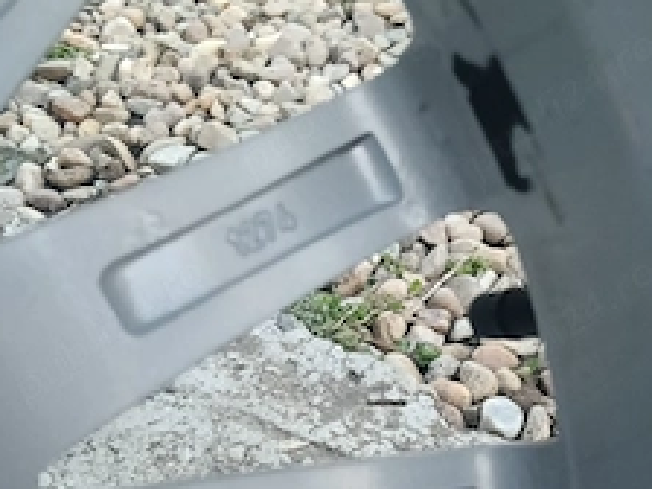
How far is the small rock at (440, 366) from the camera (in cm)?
52.6
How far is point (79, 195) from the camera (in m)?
0.761
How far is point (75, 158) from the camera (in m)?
0.799
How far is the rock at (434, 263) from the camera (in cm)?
57.9
